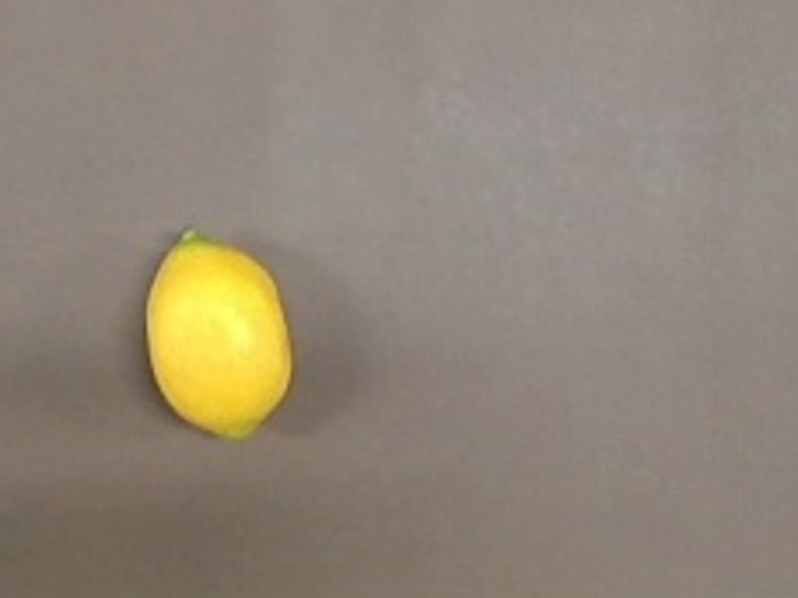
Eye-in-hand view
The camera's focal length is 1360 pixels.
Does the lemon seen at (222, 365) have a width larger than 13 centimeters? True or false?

False.

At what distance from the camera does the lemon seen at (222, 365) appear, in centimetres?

57.0

